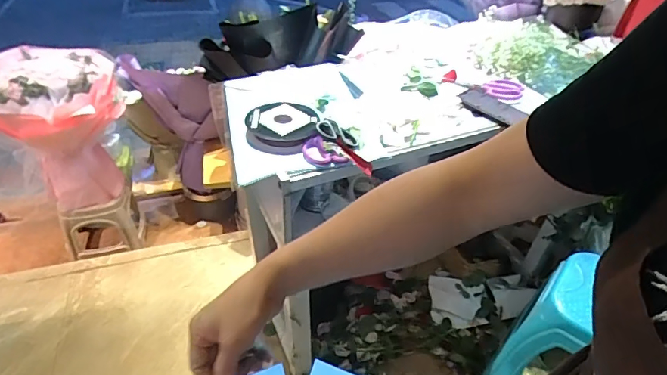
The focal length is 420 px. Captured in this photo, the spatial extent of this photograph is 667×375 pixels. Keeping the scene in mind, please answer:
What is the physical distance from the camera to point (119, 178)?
170.4 cm

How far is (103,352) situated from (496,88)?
1.34m

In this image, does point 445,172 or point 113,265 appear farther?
point 113,265

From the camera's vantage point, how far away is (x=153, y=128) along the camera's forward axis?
6.192 feet

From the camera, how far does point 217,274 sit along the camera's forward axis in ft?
5.08

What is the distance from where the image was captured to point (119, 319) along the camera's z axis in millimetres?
1373

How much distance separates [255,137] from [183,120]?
3.037ft

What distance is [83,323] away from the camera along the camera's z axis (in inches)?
53.37

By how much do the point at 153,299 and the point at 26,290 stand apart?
42.4 cm

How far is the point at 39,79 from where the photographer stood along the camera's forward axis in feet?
4.30

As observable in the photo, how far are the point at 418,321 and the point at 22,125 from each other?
4.427 ft

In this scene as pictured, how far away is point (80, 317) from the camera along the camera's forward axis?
1.37m

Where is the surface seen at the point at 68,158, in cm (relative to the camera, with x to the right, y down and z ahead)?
(-89.1, -9.8, 142.6)

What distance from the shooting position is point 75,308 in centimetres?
139.8

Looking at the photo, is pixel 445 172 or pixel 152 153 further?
pixel 152 153

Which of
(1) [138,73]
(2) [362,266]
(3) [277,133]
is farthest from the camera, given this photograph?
(1) [138,73]

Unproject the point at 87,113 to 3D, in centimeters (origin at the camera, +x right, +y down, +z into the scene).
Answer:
(-75.9, -22.7, 130.8)

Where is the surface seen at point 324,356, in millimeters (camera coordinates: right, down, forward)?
(-28, 497, 1248)

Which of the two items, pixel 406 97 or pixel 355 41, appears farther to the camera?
pixel 355 41

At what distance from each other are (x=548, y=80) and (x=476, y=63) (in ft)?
0.60

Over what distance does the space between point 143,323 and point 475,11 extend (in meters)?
2.03

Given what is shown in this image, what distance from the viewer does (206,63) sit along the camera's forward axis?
127.8 centimetres

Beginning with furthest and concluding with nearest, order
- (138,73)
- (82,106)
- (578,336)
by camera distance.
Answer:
(138,73) → (82,106) → (578,336)
